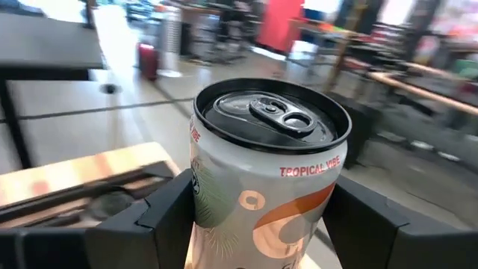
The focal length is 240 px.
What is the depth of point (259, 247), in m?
0.08
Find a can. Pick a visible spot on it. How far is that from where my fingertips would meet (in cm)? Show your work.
Where the fingertips would meet: pixel (259, 177), depth ≈ 10.9 cm
Can: pixel (269, 128), depth ≈ 8.0 cm
Forward = object depth - fingertip depth = 8.0 - 10.9 = -2.9 cm
Right of the fingertips ≈ 0.1 cm
Down from the fingertips ≈ -2.1 cm
Distance = sqrt(forward^2 + right^2 + down^2) = sqrt((-2.9)^2 + 0.1^2 + (-2.1)^2) = 3.6 cm
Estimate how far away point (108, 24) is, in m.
4.60
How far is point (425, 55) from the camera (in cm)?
239.2
